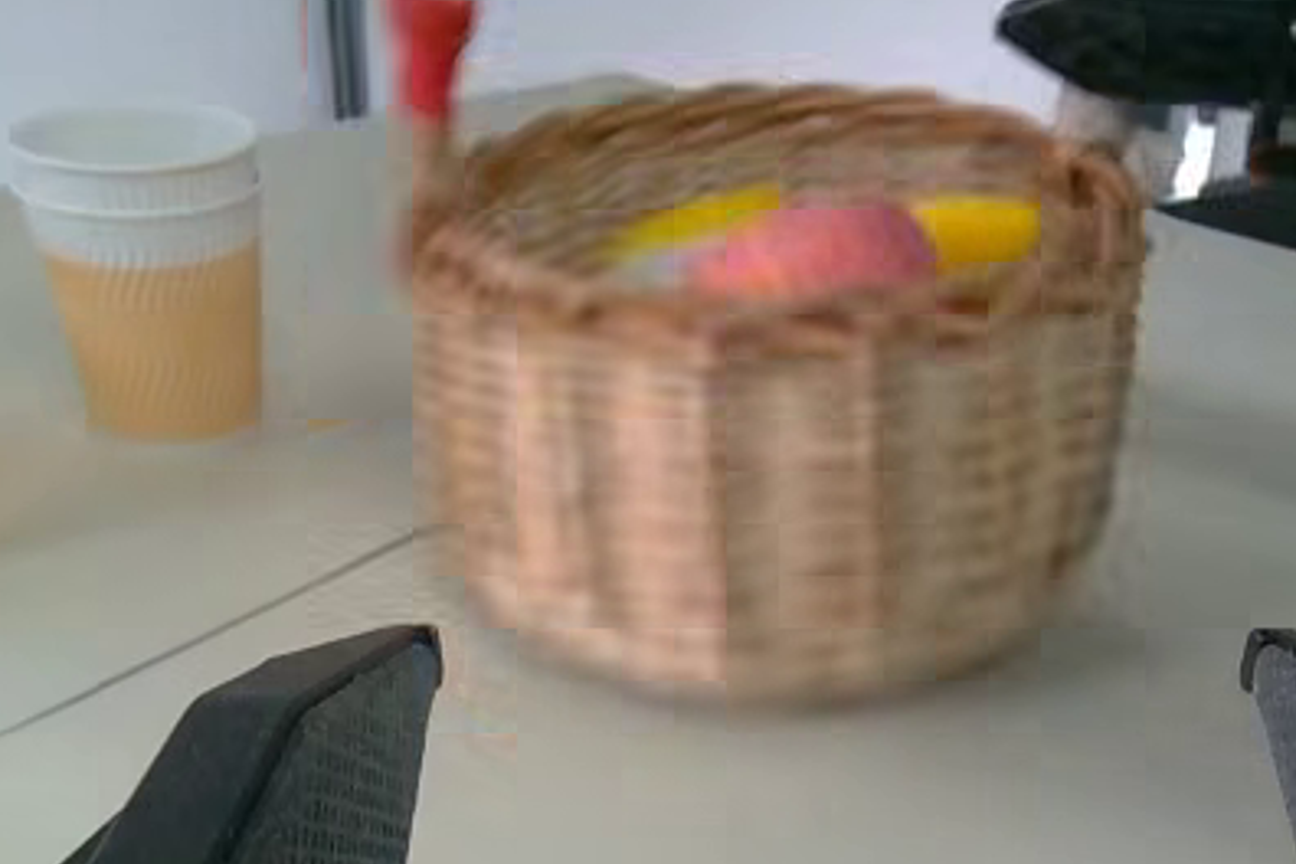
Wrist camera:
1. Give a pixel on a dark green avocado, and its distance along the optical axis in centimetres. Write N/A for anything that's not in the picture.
N/A
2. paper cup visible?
Yes
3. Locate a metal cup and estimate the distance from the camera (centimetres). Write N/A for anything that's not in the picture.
N/A
